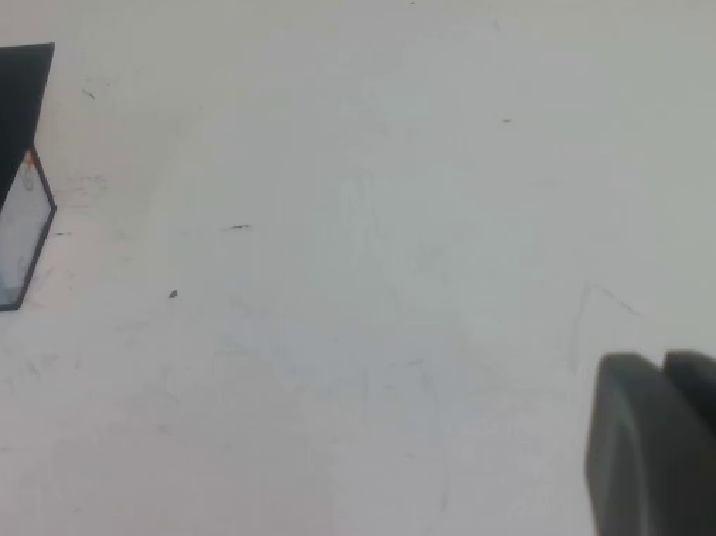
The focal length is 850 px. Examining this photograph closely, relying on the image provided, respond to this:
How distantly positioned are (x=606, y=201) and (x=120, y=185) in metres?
0.221

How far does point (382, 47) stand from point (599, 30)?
12.4 cm

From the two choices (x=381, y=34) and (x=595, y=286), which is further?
(x=381, y=34)

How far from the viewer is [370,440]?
11.17 inches

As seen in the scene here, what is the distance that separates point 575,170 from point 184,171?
18.3cm

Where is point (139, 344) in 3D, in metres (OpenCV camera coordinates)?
(-0.083, 0.029, 0.321)

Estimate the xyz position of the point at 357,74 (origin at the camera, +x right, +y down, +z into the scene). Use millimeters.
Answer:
(0, -108, 471)

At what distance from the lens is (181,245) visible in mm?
364

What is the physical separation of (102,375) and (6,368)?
3.7cm

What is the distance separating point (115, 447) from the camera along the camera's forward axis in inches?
11.23

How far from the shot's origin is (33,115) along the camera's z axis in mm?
363

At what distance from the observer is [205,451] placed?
28.3cm

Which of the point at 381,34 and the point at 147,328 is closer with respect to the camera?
the point at 147,328

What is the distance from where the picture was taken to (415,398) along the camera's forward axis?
11.67 inches

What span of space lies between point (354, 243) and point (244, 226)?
0.051 metres

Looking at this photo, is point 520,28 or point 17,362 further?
point 520,28

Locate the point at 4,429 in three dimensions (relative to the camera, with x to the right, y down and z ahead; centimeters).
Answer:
(-12.2, 5.6, 29.3)

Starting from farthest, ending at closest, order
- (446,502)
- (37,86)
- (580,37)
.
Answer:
1. (580,37)
2. (37,86)
3. (446,502)

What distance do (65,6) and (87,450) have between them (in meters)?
0.372

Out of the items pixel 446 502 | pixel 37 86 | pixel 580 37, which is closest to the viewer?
pixel 446 502

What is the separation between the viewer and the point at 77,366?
0.313 metres

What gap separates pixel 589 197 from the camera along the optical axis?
14.86 inches

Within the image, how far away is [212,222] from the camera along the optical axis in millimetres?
376
